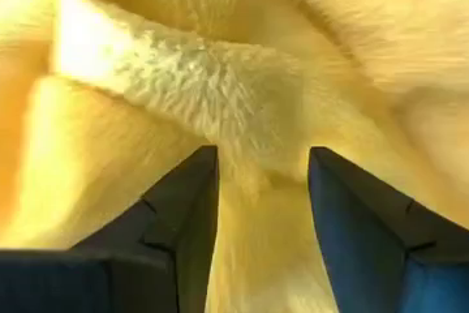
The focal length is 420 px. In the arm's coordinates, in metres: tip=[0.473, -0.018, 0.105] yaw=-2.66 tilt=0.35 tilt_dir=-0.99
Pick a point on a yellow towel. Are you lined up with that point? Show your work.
Yellow towel: at (147, 50)
Spot straight below the gripper: (268, 164)
Error right in the image ≈ -0.030 m
Error up in the image ≈ 0.031 m
Image right, in the arm's axes = (cos(yaw), sin(yaw)) = (cos(-2.66), sin(-2.66)) = (-0.886, -0.463)
Image up, in the arm's axes = (-sin(yaw), cos(yaw)) = (0.463, -0.886)
Move = error right × image right + error up × image up = -0.030 × (-0.886, -0.463) + 0.031 × (0.463, -0.886) = (0.041, -0.014) m
Target = tip + move = (0.473, -0.018) + (0.041, -0.014) = (0.514, -0.032) m
Length of the move = √(0.041² + (-0.014)²) = 0.043 m
Lined up (within 0.02 m)? 0.043 ≥ 0.02, so no
